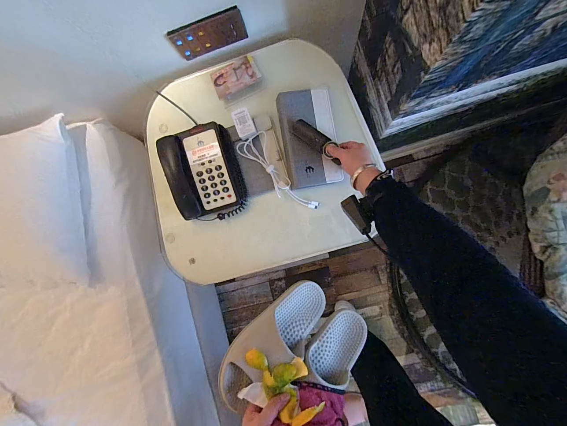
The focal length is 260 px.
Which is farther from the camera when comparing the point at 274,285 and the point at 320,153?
the point at 274,285

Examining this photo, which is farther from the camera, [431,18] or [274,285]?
[274,285]

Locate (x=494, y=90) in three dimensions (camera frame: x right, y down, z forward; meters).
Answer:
(0.537, -0.312, 0.658)

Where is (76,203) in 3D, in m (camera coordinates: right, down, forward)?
(-0.570, -0.027, 0.713)

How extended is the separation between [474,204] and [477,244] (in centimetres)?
17.4

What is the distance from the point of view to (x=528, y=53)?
505mm

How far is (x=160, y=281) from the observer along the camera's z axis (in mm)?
809

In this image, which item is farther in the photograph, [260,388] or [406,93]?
[406,93]

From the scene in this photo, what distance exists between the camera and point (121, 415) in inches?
28.25

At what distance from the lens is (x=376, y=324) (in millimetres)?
1136

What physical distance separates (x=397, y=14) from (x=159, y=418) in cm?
112.8

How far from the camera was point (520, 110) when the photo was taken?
82.4 cm

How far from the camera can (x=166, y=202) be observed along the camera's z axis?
668 mm

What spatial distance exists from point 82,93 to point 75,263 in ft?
1.559

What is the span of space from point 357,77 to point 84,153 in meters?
0.856

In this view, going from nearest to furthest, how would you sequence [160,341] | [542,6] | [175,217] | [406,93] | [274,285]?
[542,6] → [406,93] → [175,217] → [160,341] → [274,285]

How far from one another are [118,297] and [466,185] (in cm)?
132.0

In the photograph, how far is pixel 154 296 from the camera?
2.536 feet

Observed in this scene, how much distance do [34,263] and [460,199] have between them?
151.7 centimetres

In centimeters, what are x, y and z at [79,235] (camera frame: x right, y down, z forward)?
(-56.3, 6.3, 71.2)

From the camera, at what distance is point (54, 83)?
2.261 ft

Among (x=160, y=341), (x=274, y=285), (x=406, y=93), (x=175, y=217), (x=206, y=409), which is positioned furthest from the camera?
(x=274, y=285)

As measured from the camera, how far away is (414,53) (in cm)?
49.9
